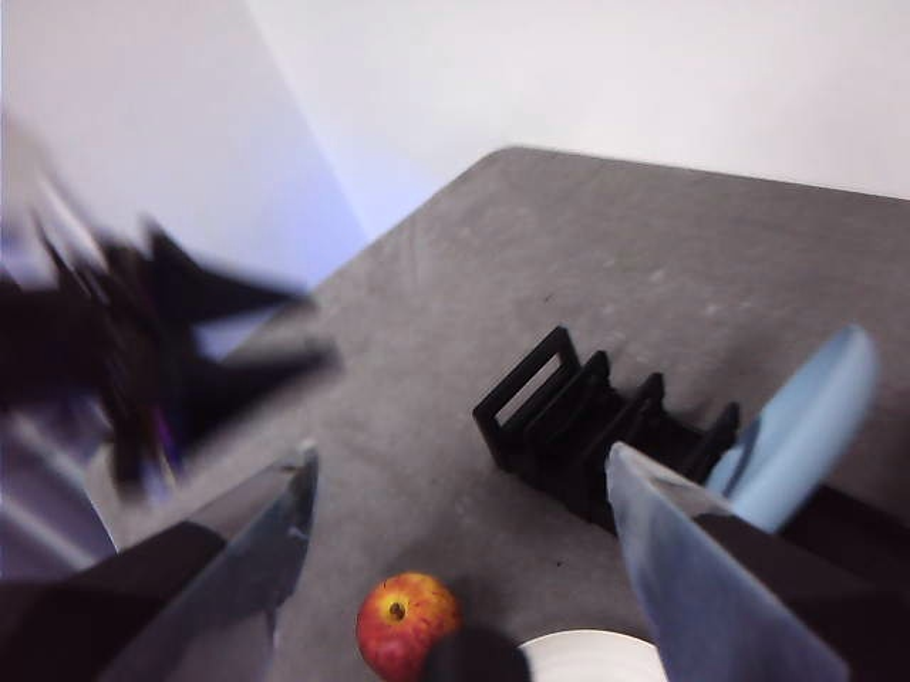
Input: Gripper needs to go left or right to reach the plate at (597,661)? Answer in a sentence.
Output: Aligning the TCP with the plate at (597,661) requires a shift to the right.
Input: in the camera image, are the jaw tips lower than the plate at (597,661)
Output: No.
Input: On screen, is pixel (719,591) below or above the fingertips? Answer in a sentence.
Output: Pixel (719,591) appears below the fingertips in the photo.
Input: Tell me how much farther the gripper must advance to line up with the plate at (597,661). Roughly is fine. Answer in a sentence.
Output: To be level with the plate at (597,661), the gripper must still advance 0.20 m.
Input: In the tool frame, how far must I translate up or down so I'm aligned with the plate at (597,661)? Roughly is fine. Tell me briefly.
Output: It's 0.28 m down in the gripper's frame.
